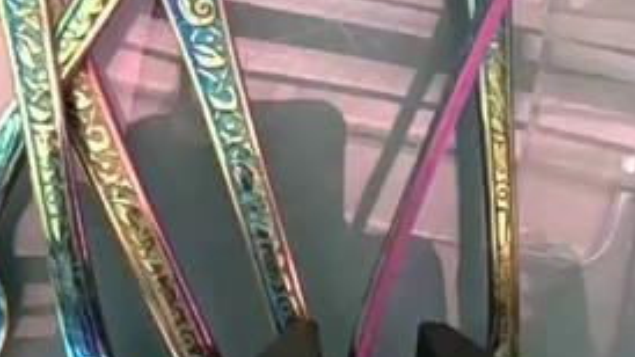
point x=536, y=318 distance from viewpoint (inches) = 5
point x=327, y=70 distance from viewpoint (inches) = 5
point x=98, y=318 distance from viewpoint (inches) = 4
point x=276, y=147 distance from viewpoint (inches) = 5
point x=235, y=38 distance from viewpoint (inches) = 5
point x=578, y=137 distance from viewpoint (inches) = 5
